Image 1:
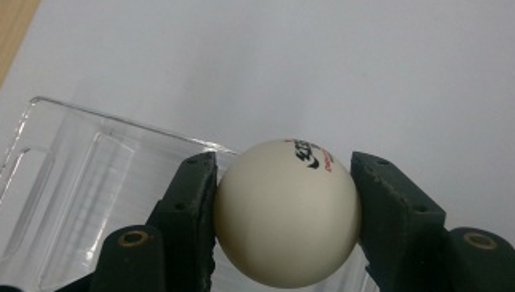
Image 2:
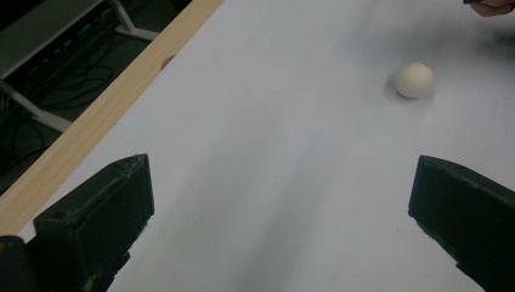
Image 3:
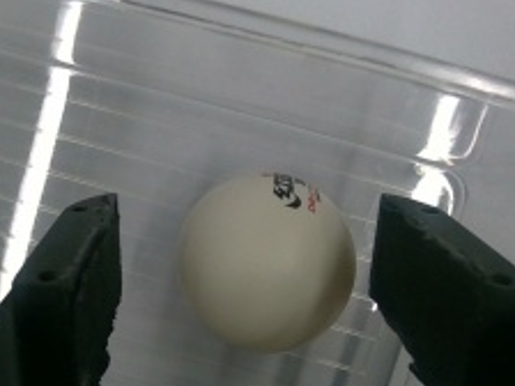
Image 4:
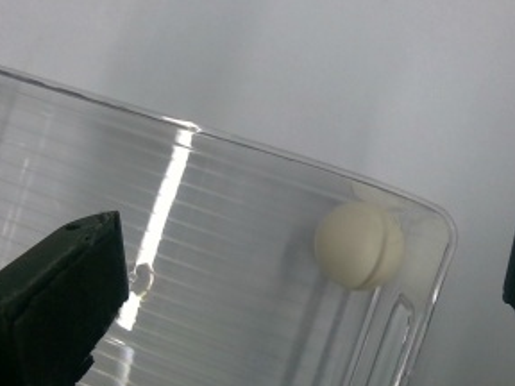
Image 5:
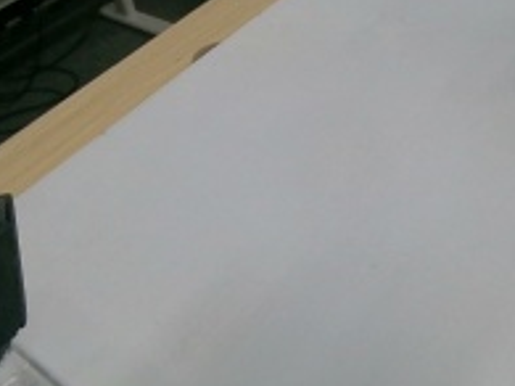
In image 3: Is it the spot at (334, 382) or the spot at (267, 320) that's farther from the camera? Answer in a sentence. It's the spot at (334, 382).
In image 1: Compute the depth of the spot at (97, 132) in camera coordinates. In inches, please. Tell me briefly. Estimated at 12.4 in.
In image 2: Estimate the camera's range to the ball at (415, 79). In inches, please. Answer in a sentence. The ball at (415, 79) sits about 11.7 in away.
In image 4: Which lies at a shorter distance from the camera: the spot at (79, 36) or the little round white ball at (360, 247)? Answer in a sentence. The closer one is the little round white ball at (360, 247).
